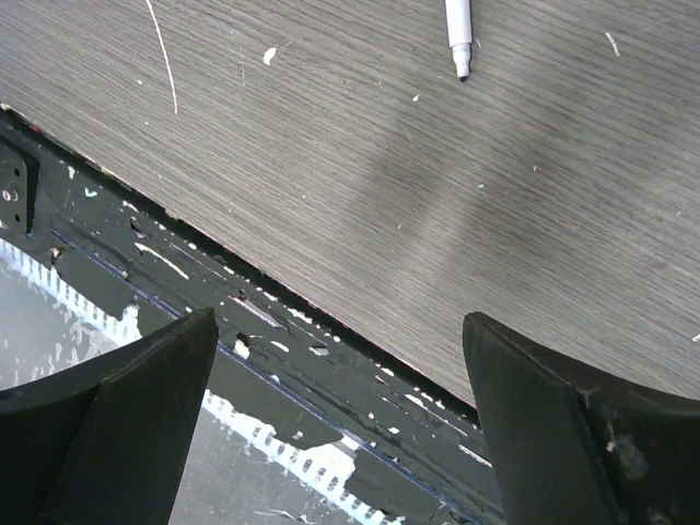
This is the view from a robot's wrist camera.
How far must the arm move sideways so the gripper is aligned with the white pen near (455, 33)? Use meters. 0.048 meters to the right or so.
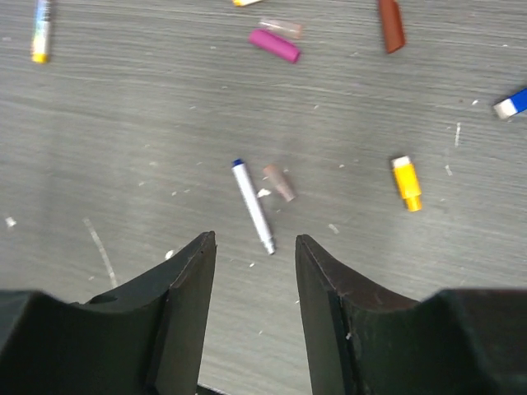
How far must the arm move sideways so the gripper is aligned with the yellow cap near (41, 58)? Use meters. 0.208 meters to the left or so.
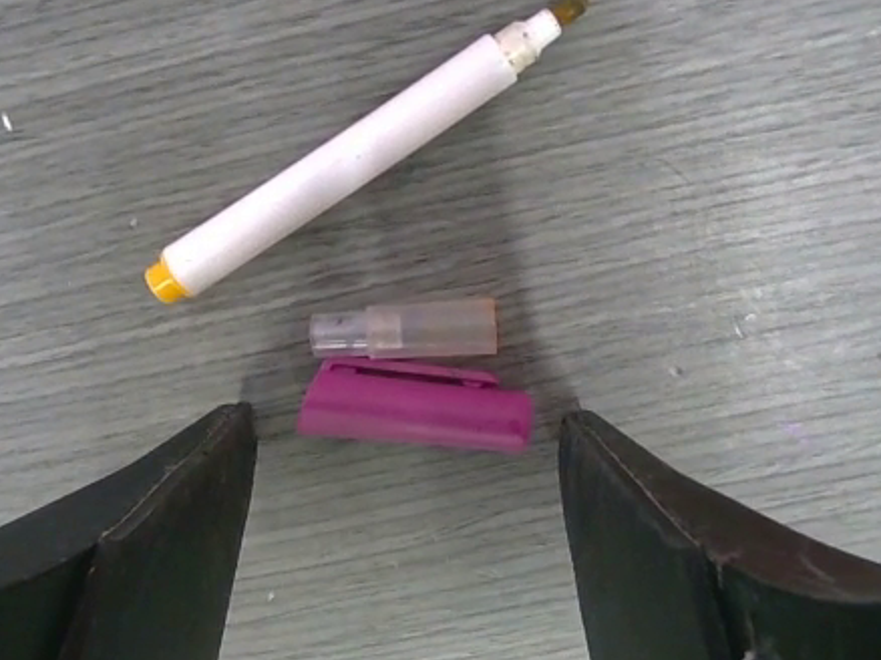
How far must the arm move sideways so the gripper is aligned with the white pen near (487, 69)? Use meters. 0.014 meters to the right or so.
